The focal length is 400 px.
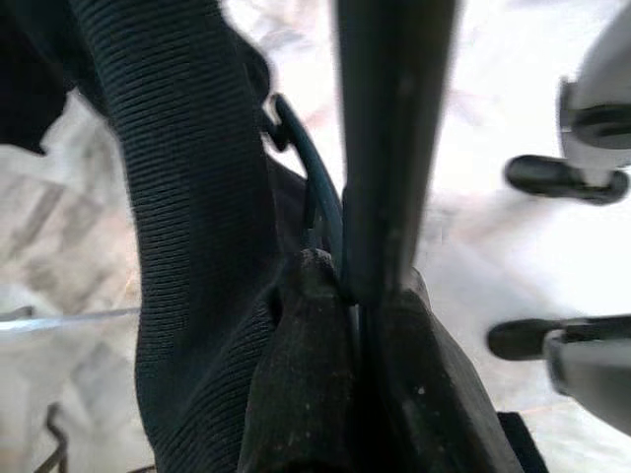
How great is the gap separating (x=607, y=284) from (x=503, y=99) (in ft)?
1.217

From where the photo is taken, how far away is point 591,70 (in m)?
0.341

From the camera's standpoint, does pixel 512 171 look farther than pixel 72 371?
No

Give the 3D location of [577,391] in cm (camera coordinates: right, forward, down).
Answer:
(23.0, 35.3, 13.8)

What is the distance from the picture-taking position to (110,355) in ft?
3.152

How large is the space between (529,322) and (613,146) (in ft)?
1.223

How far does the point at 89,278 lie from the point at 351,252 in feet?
3.607

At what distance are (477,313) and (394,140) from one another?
721 millimetres

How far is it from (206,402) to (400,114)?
0.225 ft

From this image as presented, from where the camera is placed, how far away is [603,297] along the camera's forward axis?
25.66 inches

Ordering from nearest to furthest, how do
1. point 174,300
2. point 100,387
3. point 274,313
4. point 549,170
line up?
point 274,313 < point 174,300 < point 549,170 < point 100,387

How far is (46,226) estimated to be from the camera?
1041 mm

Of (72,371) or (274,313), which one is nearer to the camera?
(274,313)

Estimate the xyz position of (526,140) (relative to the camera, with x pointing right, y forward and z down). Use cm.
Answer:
(37.7, 71.7, -17.5)

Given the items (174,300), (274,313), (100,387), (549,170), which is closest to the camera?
(274,313)

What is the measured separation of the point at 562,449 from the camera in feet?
2.149

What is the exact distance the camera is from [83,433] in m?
0.968

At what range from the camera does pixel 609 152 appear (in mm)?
407

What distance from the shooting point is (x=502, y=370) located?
0.693 metres

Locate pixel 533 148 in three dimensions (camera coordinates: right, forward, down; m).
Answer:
(0.387, 0.711, -0.160)

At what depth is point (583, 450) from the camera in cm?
64.4

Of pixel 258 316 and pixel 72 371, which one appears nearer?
pixel 258 316

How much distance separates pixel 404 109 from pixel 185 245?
63 mm
